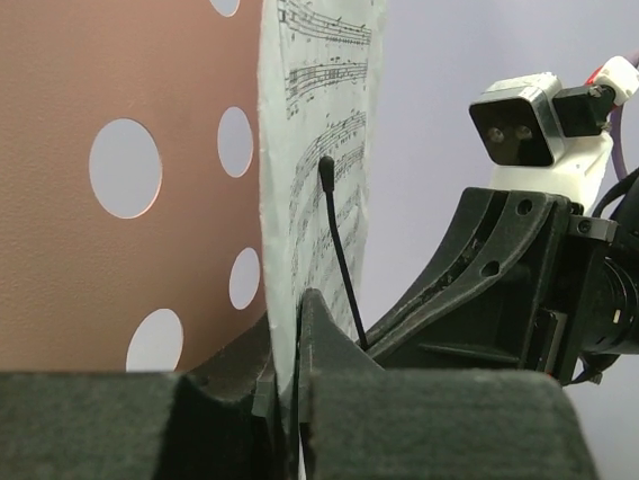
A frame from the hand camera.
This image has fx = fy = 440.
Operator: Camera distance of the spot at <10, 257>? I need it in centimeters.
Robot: 7.8 centimeters
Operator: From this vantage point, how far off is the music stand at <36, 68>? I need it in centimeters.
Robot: 8.0 centimeters
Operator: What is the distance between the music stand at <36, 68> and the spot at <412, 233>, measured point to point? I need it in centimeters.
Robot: 69.6 centimeters
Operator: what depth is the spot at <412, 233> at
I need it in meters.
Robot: 0.743 meters
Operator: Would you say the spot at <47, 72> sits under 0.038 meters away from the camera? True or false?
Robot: false
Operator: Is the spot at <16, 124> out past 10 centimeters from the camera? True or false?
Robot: false
